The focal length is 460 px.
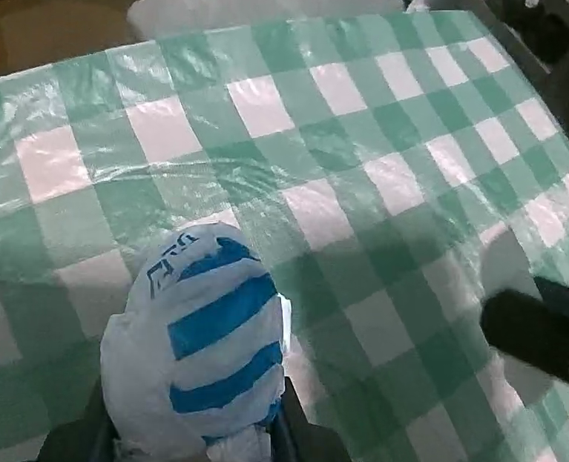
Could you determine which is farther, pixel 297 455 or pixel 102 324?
pixel 102 324

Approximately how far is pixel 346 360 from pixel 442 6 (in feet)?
3.722

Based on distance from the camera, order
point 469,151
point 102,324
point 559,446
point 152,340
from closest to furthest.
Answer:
point 152,340 → point 102,324 → point 559,446 → point 469,151

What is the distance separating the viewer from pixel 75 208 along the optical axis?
0.639 ft

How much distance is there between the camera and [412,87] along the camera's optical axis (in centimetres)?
31.3

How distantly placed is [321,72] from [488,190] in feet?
0.464

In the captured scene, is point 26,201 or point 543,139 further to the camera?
point 543,139

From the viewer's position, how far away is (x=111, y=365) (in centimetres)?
8.7

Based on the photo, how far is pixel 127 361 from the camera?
8.5cm

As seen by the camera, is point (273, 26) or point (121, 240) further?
point (273, 26)

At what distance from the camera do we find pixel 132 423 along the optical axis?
0.275ft

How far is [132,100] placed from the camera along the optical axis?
0.222m

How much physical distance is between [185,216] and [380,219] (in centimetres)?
11.2

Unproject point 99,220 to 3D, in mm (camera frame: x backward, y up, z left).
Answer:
(-197, 6, 85)

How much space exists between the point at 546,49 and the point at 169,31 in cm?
81.2

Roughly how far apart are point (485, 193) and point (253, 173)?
0.171m

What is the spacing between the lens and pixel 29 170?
191 mm

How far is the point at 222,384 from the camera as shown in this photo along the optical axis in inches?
3.29

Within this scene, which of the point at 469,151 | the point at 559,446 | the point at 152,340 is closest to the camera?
the point at 152,340

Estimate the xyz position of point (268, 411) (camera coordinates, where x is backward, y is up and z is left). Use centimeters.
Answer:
(-9.3, -3.9, 0.3)

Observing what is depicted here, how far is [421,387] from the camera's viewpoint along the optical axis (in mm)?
223

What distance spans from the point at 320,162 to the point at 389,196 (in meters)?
0.047

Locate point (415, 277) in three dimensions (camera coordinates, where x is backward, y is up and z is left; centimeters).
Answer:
(-25.2, -2.5, -7.6)
